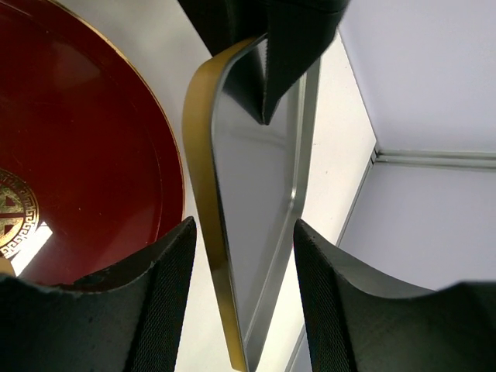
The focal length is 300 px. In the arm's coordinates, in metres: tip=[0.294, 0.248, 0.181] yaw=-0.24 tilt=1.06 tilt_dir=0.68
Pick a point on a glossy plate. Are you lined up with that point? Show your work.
Glossy plate: pixel (91, 190)
Going straight down, the gripper lands at: (235, 220)
Error right in the picture ≈ -0.012 m
Error up in the picture ≈ 0.003 m
Picture right, in the arm's axes = (cos(yaw), sin(yaw)) = (cos(-0.24), sin(-0.24)) = (0.971, -0.238)
Picture up, in the arm's axes = (-sin(yaw), cos(yaw)) = (0.238, 0.971)
Move = error right · picture right + error up · picture up = -0.012 · (0.971, -0.238) + 0.003 · (0.238, 0.971) = (-0.011, 0.006) m
New position = tip + move = (0.294, 0.248) + (-0.011, 0.006) = (0.283, 0.254) m
Length of the move = √((-0.011)² + 0.006²) = 0.013 m
Lined up (within 0.02 m)? 0.013 < 0.02, so yes
